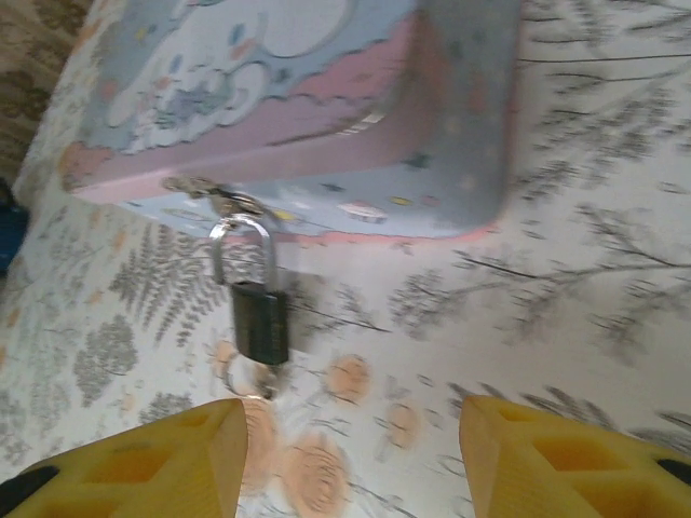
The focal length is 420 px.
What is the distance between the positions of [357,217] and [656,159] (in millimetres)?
90

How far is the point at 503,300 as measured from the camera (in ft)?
0.436

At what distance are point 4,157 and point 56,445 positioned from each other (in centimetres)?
48.2

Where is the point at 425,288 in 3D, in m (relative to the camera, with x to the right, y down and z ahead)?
(0.027, 0.011, 0.150)

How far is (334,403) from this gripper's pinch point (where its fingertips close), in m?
0.067

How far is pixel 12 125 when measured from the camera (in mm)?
566

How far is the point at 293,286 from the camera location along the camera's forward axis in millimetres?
187

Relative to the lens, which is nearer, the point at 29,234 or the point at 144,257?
the point at 144,257

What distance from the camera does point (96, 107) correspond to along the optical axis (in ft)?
0.615

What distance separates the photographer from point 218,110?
0.122 metres

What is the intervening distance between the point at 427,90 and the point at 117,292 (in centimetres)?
26.0

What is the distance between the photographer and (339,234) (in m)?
0.181

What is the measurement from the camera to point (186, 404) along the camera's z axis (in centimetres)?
20.4

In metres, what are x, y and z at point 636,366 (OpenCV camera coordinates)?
(0.075, 0.028, 0.108)

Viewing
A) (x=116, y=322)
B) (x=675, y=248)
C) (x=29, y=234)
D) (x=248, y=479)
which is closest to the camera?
(x=675, y=248)

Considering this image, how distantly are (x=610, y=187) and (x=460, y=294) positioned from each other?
5.5cm

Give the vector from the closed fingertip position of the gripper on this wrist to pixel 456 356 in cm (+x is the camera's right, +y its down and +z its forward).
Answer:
(3.4, -0.4, 4.3)

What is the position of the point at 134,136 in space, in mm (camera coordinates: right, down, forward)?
(-78, -44, 152)

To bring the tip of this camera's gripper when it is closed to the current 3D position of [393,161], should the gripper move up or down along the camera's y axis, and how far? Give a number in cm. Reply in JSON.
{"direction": "up", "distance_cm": 5.9}

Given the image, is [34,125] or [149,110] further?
[34,125]

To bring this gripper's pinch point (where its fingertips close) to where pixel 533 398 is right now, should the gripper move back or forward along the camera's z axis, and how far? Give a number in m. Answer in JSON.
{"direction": "forward", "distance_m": 0.026}

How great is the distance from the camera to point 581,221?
12.7cm

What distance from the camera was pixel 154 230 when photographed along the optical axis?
0.274 meters

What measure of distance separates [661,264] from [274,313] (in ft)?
0.404

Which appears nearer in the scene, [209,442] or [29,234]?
[209,442]

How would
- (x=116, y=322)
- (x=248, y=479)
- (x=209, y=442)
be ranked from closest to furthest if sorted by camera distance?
(x=209, y=442) → (x=248, y=479) → (x=116, y=322)

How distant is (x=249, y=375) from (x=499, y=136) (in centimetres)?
13.9
